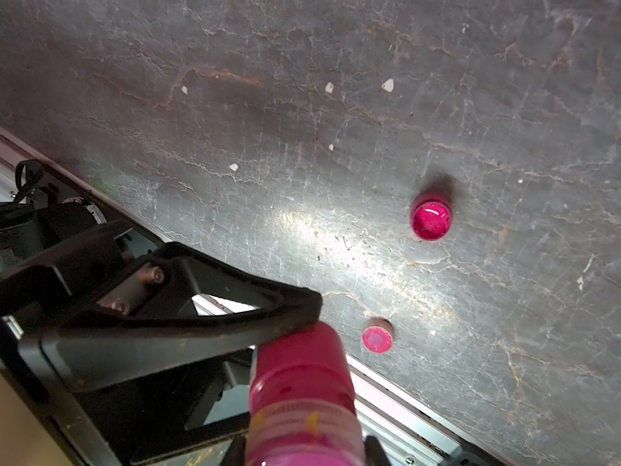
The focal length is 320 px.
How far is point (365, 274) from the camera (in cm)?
32.2
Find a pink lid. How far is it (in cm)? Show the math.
Position in the image: (431, 215)
Opposite edges: (411, 213), (451, 221)
Size in the image = √((451 − 411)² + (221 − 213)²) = 41 px
Actual size ≈ 3.1 cm
Distance from the camera = focal length × actual size / size in the image = 320 × 3.1 / 41 = 24.2 cm
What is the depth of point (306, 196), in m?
0.31
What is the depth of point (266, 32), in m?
0.27
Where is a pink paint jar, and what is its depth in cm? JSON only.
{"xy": [305, 459], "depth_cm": 7.9}
